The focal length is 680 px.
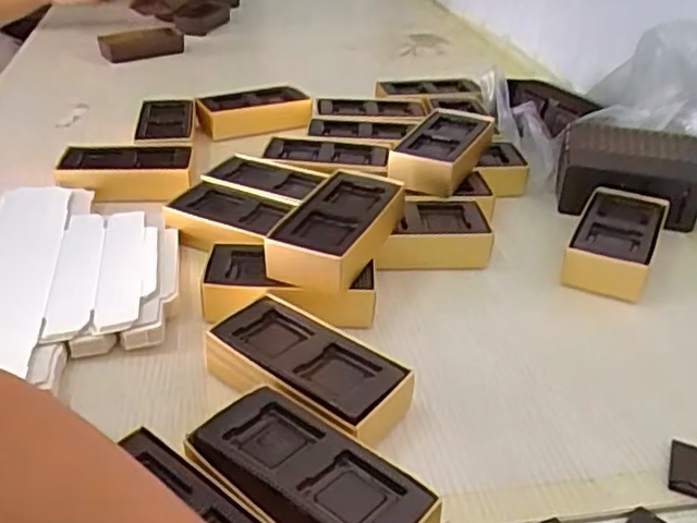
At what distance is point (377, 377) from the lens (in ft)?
1.22

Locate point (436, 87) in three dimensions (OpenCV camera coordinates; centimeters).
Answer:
(10.2, -20.3, 80.3)

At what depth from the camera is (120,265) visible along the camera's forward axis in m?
0.55

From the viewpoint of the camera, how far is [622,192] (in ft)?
1.88

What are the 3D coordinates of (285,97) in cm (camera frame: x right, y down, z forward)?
(-7.2, -18.9, 78.5)

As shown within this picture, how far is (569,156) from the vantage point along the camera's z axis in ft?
1.95

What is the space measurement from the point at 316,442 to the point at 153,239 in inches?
11.04

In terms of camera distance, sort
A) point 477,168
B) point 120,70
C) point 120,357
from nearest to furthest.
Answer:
point 120,357, point 477,168, point 120,70

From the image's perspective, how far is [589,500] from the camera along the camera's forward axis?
13.71 inches

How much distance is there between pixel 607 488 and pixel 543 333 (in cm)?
12.9

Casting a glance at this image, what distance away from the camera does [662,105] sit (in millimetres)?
618

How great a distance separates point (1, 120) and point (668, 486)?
2.455 ft

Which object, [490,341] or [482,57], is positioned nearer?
[490,341]

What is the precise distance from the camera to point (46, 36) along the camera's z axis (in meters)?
1.12

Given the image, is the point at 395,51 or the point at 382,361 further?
the point at 395,51

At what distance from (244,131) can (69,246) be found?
0.878ft

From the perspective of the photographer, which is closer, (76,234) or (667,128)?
(76,234)

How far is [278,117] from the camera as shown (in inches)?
29.84

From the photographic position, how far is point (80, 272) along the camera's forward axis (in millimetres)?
553

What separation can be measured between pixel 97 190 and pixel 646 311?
453 mm

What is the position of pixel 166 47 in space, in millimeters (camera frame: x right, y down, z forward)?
(-300, -352, 1114)

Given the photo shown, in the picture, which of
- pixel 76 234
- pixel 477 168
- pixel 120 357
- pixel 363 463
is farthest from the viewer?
pixel 477 168

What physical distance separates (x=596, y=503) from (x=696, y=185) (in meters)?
0.33
